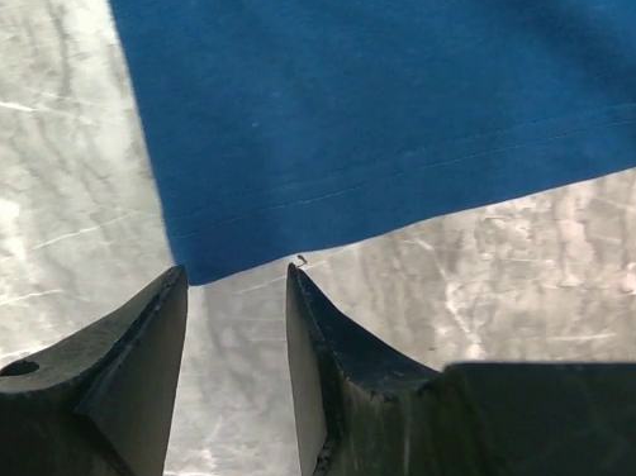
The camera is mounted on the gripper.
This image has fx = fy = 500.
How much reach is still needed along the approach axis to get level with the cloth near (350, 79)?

47 mm

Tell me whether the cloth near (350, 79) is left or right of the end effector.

right

